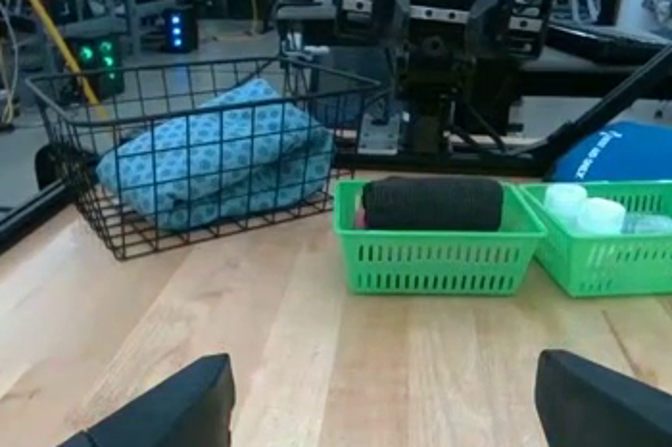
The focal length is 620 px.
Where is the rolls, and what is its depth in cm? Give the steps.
Pixel: (431, 202)
Endpoints: (361, 204), (502, 204)
Span in the image = 502 - 361 = 141 px
True span ~ 10.9 cm
Distance from the camera = focal length * true span / span in the image = 620 * 10.9 / 141 = 47.9 cm
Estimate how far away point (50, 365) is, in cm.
40.0
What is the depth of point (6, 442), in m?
0.338
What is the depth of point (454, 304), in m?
0.473
